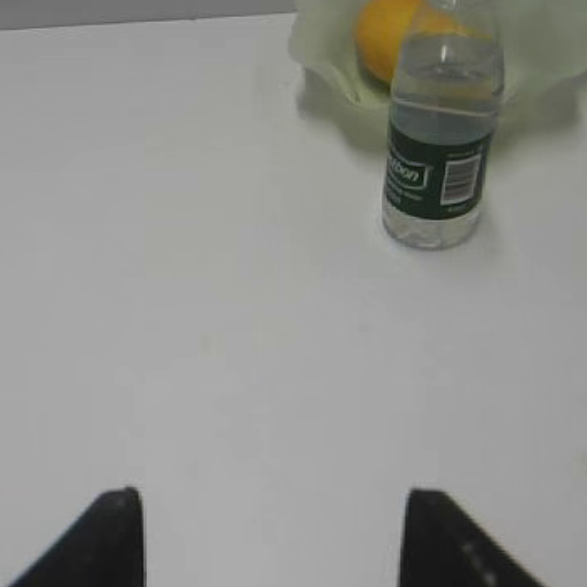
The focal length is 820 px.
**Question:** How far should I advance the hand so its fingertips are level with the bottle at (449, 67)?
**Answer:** 33.8 centimeters forward.

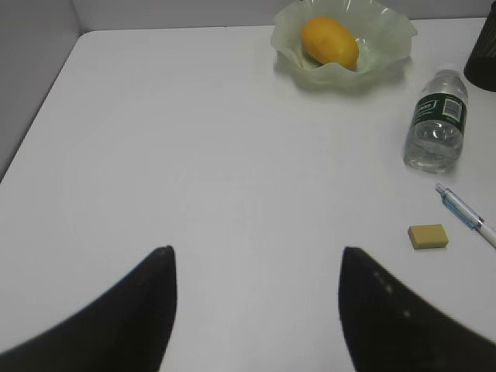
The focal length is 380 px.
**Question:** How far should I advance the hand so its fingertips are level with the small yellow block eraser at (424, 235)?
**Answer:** 23.6 centimeters forward.

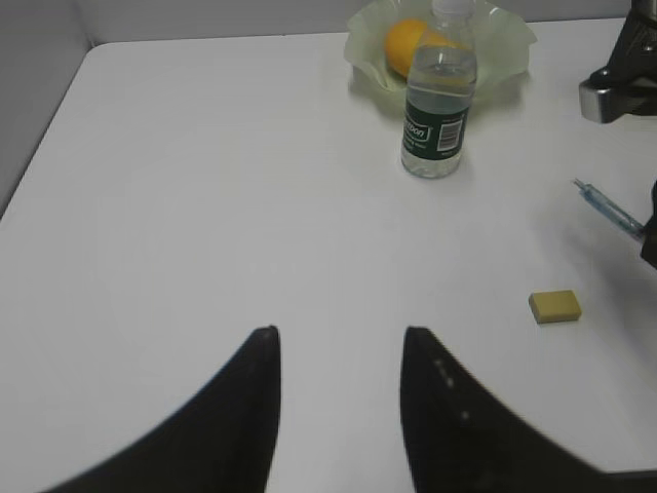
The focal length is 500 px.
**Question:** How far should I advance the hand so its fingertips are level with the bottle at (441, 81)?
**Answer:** 34.0 centimeters forward.

